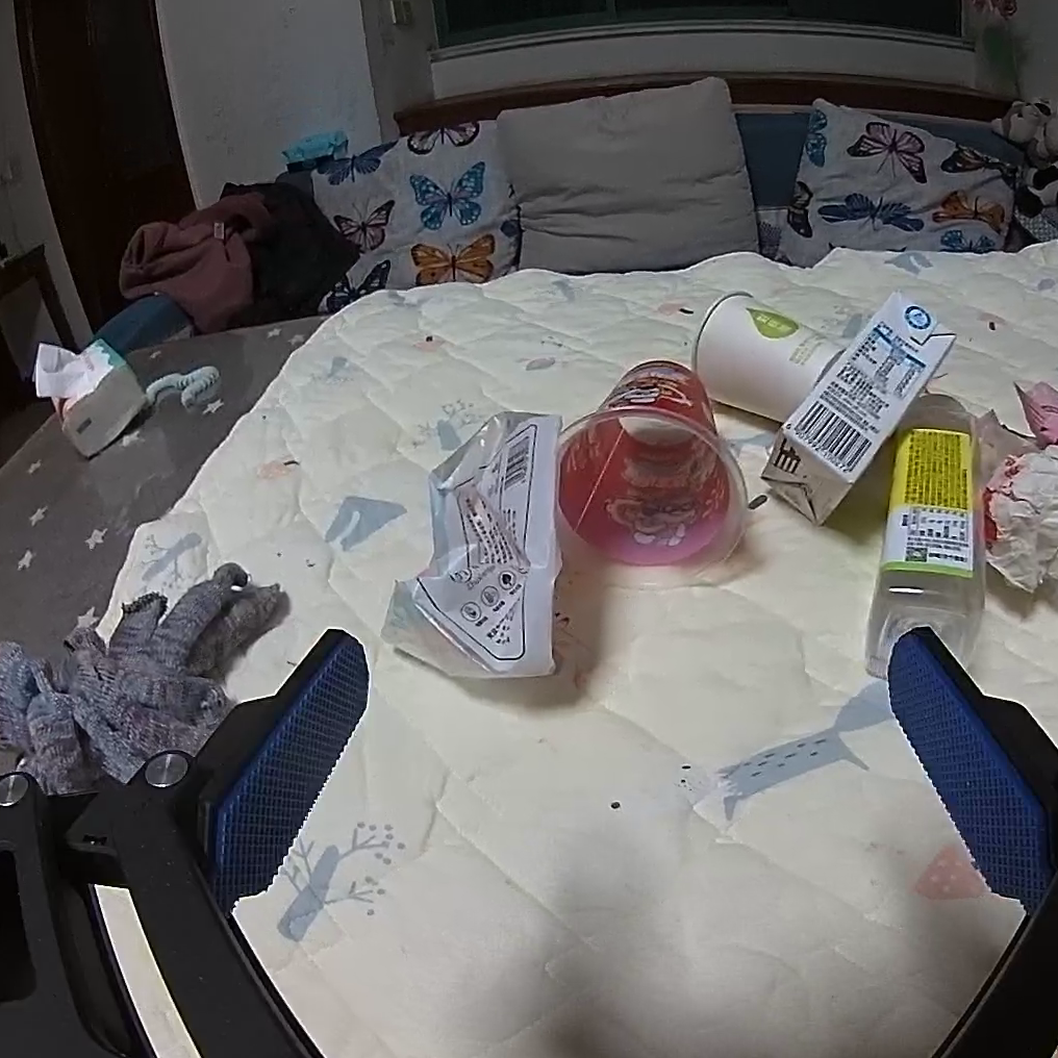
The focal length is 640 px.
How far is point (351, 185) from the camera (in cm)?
153.3
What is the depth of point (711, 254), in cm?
152.6
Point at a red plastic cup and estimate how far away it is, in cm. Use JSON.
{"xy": [650, 481], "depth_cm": 35.5}
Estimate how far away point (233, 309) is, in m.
1.412
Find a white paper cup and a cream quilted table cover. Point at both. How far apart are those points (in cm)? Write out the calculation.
White paper cup: at (759, 359), depth: about 35.3 cm
Cream quilted table cover: at (678, 866), depth: about 18.7 cm
Gap in the image plane: about 20.4 cm
Depth gap = 35.3 - 18.7 = 16.6 cm
Distance = sqrt(gap in the image plane^2 + depth gap^2) = sqrt(20.4^2 + 16.6^2) = 26.3 cm
